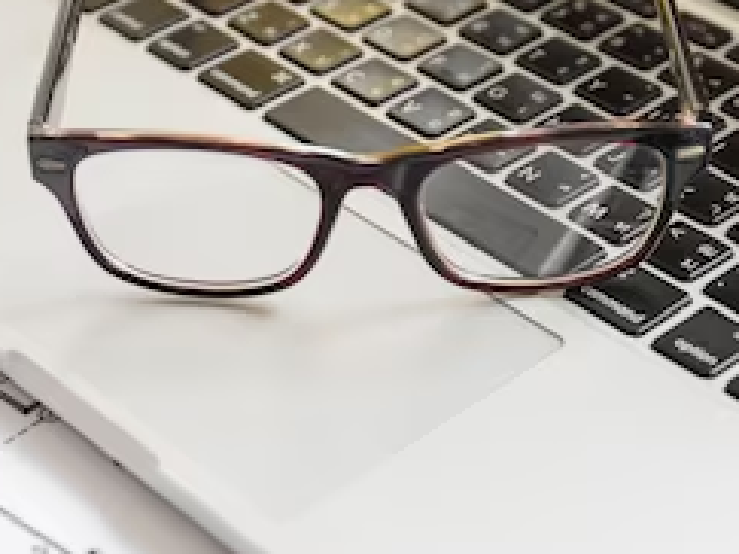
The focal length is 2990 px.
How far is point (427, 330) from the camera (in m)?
0.612
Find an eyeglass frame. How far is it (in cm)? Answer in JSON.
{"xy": [363, 168], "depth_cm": 61.5}
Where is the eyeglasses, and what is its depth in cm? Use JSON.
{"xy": [436, 181], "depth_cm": 64.7}
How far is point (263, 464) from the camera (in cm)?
57.8
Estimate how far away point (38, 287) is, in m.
0.623
